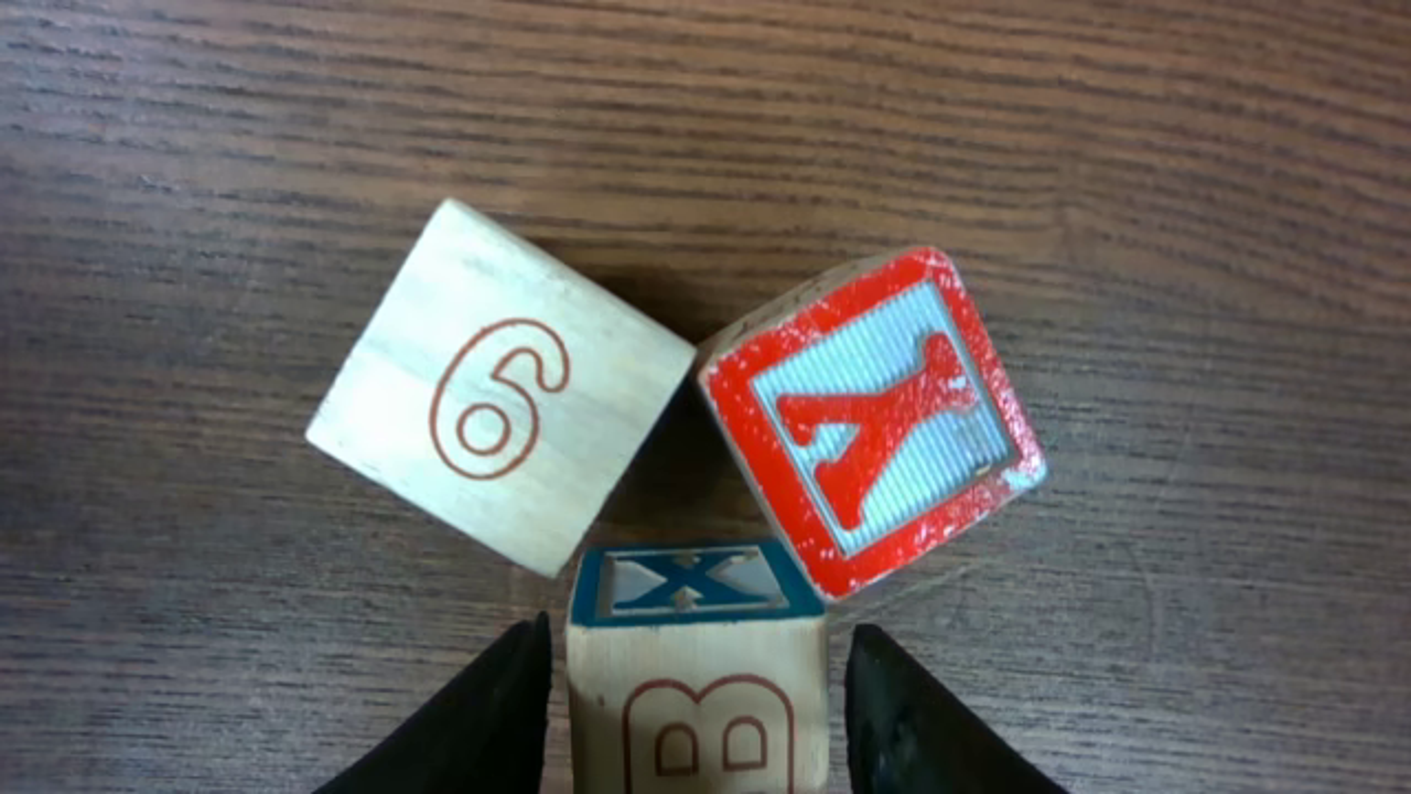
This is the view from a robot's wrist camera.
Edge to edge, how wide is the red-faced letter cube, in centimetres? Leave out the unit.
3.0
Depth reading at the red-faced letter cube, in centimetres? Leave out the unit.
7.8
